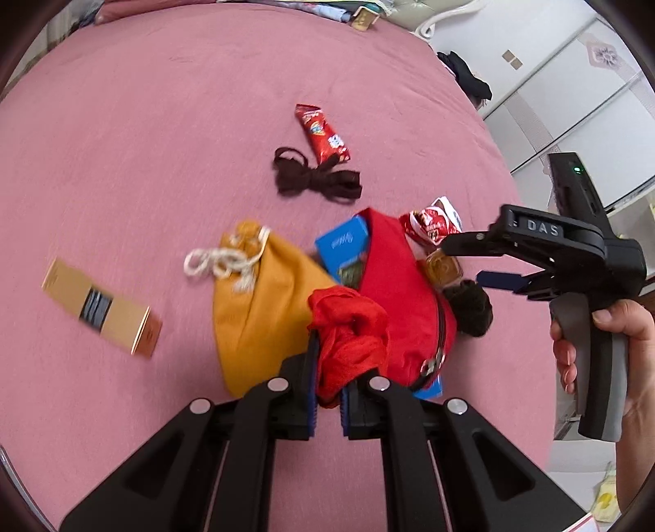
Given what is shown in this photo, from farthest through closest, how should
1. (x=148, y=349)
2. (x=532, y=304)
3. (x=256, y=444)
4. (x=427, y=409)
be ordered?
(x=532, y=304) → (x=148, y=349) → (x=427, y=409) → (x=256, y=444)

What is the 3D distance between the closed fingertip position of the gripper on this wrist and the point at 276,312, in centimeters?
7.1

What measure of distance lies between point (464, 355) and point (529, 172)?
1.77 metres

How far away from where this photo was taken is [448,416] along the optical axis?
0.206 ft

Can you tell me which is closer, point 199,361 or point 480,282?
point 199,361

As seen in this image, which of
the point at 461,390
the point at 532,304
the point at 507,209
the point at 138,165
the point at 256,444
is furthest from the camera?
the point at 532,304

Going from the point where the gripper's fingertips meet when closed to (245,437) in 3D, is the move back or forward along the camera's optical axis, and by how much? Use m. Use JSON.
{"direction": "back", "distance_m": 0.076}

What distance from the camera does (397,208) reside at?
1.042 ft

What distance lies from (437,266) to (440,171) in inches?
11.40

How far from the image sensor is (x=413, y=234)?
1.003 feet

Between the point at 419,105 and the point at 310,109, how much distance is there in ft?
1.15

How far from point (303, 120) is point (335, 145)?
59mm

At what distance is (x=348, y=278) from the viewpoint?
0.21 meters

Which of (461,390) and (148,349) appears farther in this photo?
(461,390)

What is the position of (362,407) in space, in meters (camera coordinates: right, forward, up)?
(0.012, 0.077, -0.046)

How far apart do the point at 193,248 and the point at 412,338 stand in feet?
0.66

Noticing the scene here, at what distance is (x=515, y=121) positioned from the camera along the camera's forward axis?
1257mm

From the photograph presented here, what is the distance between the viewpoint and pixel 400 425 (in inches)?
2.41

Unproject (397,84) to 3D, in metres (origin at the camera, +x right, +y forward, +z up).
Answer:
(0.172, 0.484, 0.479)

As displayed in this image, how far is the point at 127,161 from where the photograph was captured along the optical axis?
0.666 feet

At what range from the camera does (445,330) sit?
18.5 cm

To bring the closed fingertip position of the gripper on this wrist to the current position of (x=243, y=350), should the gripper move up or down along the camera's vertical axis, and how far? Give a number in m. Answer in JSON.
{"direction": "down", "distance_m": 0.026}

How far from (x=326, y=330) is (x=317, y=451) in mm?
154

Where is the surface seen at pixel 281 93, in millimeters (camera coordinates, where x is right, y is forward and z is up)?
(-75, 321, 289)

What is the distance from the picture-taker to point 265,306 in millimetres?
189

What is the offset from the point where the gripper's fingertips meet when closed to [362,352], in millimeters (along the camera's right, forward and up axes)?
(14, -30, 2)

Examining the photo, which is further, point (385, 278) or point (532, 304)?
point (532, 304)
